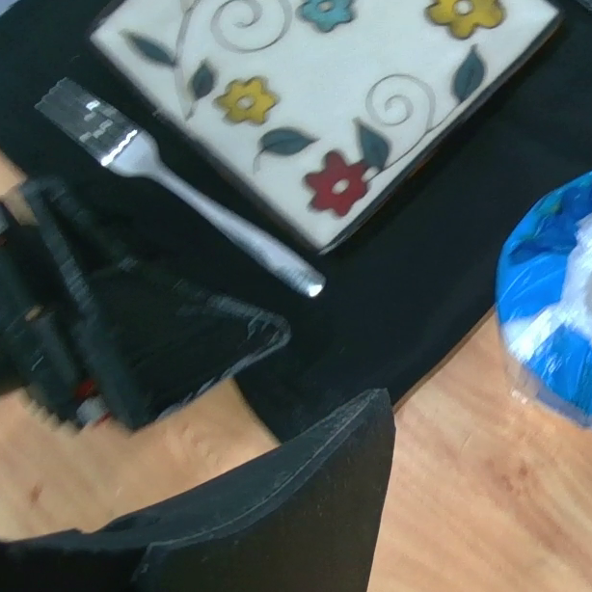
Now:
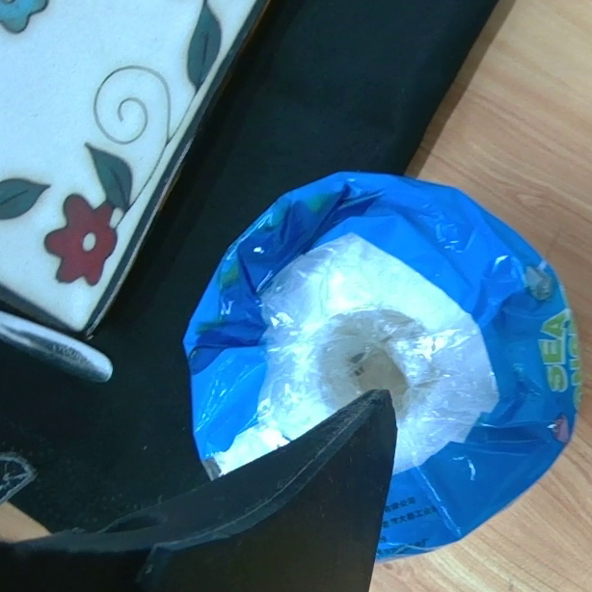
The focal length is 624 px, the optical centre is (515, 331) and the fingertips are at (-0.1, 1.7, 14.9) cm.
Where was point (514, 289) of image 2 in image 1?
out of view
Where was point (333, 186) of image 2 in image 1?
out of view
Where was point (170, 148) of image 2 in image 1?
[430, 135]
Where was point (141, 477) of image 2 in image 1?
[335, 372]
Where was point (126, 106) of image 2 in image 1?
[394, 101]
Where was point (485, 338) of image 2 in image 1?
out of view
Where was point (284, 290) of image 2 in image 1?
[591, 225]
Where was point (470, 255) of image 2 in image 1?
out of view
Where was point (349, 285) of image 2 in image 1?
out of view
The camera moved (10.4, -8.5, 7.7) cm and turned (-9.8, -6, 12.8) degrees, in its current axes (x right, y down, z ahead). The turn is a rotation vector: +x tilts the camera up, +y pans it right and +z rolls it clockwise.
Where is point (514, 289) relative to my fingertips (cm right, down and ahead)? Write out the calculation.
Match in image 1: out of view, so can't triangulate
Depth by eye ≈ 16.0 cm
Right of the camera = (x − centre x) × depth ÷ focal length = (514 − 515) × 16.0 ÷ 624 = 0.0 cm
Down from the camera = (y − centre y) × depth ÷ focal length = (289 − 331) × 16.0 ÷ 624 = -1.1 cm
Offset = (right, down, depth) − fingertips = (0.0, -1.1, 16.0) − (-0.1, 1.7, 14.9) = (0.1, -2.8, 1.1) cm
If I closed now, would that point be between the fingertips? no
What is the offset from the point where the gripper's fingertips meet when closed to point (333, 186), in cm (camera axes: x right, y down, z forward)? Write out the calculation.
Match in image 1: out of view, so can't triangulate
Depth by eye ≈ 17.1 cm
Right of the camera = (x − centre x) × depth ÷ focal length = (333 − 515) × 17.1 ÷ 624 = -5.0 cm
Down from the camera = (y − centre y) × depth ÷ focal length = (186 − 331) × 17.1 ÷ 624 = -4.0 cm
Offset = (right, down, depth) − fingertips = (-5.0, -4.0, 17.1) − (-0.1, 1.7, 14.9) = (-4.9, -5.7, 2.2) cm
If I closed now, would that point be between the fingertips? no
